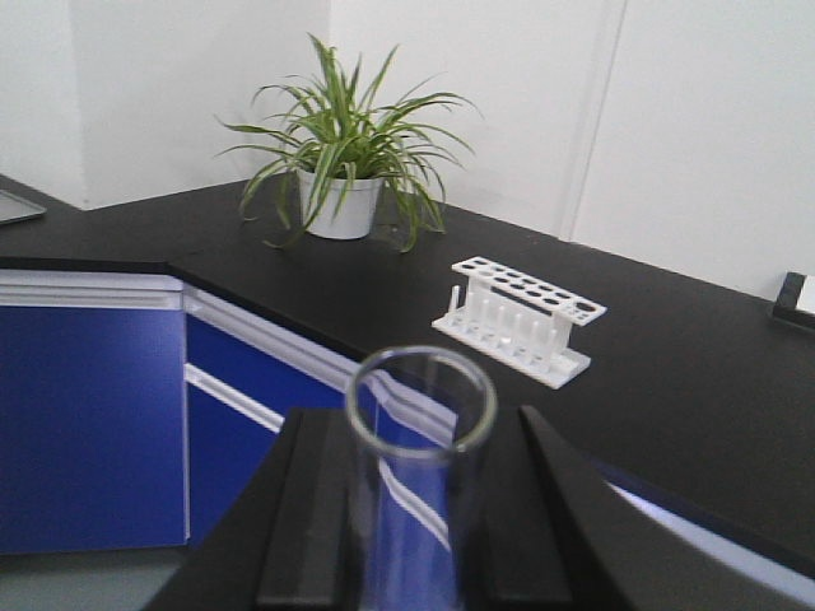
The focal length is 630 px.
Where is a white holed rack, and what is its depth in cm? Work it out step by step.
Location: (516, 317)
Edge pixels: (502, 361), (536, 279)
Apparent size = sqrt((536 - 502)**2 + (361 - 279)**2) = 89 px
Physical size ~ 13.4 cm
Depth = focal length * physical size / apparent size = 630 * 13.4 / 89 = 94.9 cm
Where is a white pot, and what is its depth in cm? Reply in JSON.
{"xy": [352, 223], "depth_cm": 125.6}
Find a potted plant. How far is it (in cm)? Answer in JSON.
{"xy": [347, 145], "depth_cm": 115.4}
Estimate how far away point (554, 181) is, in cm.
143.5
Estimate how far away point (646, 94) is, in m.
1.276
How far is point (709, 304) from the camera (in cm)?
119.6
